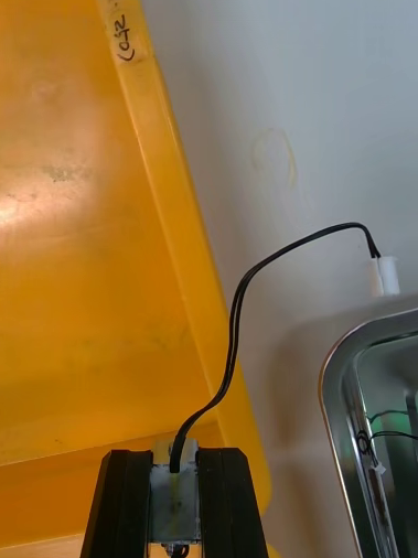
Q1. Measure how far the surface at (x=60, y=332) and the surface at (x=4, y=461) are from each other.
A1. They're about 101 millimeters apart.

Q2. How far away from the viewer does the surface at (x=35, y=307) sit?
A2. 254 millimeters from the camera.

Q3. What's the z-distance of the surface at (x=4, y=461) from the camera?
A3. Maybe 280 millimeters.

Q4. How far away from the viewer does the surface at (x=23, y=504) sit?
A4. Maybe 243 millimeters.

Q5. For this image, determine the depth of the surface at (x=60, y=332).
A5. I'd estimate 258 millimeters.

Q6. distance from camera to the surface at (x=2, y=266)?
A6. I'd say 248 millimeters.

Q7. does the surface at (x=245, y=309) exceed 400 millimeters in distance from the camera
Write 1 for yes and 0 for no.
A7. 0

Q8. Tell me the distance between the surface at (x=249, y=358) and the surface at (x=35, y=307).
A8. Roughly 132 millimeters.

